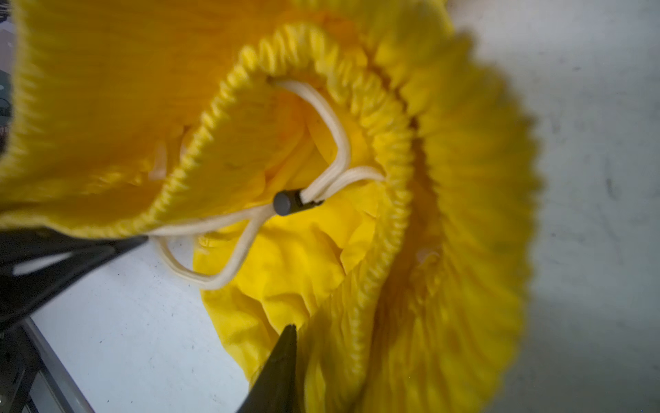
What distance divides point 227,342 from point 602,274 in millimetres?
169

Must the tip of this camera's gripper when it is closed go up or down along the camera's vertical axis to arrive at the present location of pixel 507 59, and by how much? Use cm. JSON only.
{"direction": "up", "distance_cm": 11.8}

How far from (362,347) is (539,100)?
0.127 metres

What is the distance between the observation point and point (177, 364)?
0.159 metres

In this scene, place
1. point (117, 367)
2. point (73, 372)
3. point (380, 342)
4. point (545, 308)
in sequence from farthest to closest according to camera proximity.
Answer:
point (73, 372) → point (117, 367) → point (545, 308) → point (380, 342)

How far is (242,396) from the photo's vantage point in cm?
13.5

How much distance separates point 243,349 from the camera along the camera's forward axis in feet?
0.393

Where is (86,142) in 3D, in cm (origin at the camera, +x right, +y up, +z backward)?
(-7.9, 1.8, -7.6)

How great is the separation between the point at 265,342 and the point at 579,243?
14.4 cm

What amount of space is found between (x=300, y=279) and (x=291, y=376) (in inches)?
2.07

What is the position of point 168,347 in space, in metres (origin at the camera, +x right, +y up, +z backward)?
(-0.115, -0.097, -0.166)

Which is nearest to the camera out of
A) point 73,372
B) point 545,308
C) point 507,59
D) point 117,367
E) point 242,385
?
point 545,308

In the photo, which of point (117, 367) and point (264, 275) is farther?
point (117, 367)

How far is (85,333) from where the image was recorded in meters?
0.210

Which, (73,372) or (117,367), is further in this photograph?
(73,372)

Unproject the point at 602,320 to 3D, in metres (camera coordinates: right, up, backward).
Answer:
(0.100, -0.040, -0.084)

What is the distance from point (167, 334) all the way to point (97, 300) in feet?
0.352

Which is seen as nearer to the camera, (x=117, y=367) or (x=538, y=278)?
(x=538, y=278)

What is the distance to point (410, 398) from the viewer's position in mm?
53

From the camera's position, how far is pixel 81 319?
217 mm

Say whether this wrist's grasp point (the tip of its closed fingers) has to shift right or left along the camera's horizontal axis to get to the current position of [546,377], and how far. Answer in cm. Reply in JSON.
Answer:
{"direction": "right", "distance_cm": 8.3}

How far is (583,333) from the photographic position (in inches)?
3.37

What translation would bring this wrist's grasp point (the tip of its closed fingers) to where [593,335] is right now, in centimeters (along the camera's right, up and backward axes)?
(9.8, 0.5, 1.0)

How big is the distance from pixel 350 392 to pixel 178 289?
16.4 centimetres

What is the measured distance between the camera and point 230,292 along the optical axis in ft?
0.445

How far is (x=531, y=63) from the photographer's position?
4.37 inches

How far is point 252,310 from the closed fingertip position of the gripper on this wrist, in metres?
0.053
